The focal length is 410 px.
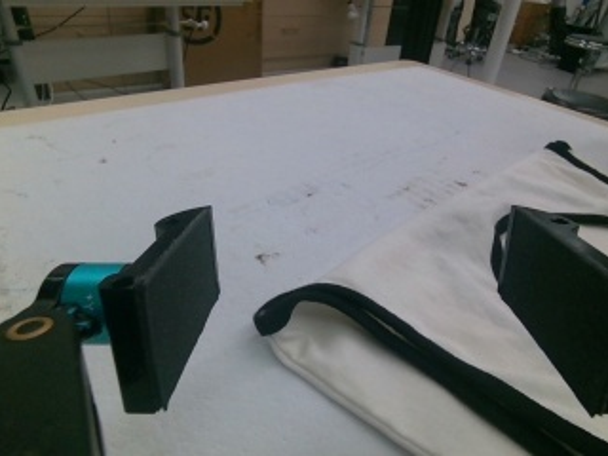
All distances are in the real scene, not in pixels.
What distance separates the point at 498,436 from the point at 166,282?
14.1 cm

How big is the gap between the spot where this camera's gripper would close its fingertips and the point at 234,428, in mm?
83

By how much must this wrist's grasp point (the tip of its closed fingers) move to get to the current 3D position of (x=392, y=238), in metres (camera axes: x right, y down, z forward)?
(0.039, -0.001, 0.138)

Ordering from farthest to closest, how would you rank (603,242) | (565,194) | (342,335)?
1. (565,194)
2. (603,242)
3. (342,335)

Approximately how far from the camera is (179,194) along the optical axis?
27.3cm

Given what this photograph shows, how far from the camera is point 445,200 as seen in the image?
0.298m

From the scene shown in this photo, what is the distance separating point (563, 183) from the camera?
33.4cm

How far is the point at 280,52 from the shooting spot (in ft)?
8.562

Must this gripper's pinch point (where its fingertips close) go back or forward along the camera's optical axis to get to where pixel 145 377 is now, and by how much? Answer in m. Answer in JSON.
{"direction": "back", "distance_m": 0.040}

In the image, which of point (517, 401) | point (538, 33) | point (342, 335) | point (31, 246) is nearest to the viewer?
point (517, 401)

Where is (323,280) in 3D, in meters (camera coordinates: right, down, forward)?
(0.011, 0.027, 0.215)

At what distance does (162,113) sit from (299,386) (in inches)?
12.04

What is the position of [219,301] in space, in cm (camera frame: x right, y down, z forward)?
(-4.0, 3.5, 19.8)

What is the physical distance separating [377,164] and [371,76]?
27.6cm

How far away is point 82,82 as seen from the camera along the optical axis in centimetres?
209.5

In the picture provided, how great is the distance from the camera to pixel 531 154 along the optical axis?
379 millimetres

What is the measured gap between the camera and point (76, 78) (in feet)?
5.351

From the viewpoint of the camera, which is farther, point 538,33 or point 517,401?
point 538,33

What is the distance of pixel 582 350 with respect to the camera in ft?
0.248

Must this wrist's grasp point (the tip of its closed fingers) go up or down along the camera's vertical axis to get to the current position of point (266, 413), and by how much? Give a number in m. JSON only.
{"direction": "down", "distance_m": 0.061}

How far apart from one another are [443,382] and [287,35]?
2.726 m

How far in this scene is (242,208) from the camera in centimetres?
26.5

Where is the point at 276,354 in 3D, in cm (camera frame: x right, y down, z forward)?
(-1.2, 5.3, 17.5)

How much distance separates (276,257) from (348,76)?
0.397 meters

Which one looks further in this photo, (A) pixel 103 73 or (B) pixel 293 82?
(A) pixel 103 73

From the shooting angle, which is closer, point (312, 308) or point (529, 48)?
point (312, 308)

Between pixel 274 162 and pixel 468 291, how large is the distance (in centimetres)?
17.5
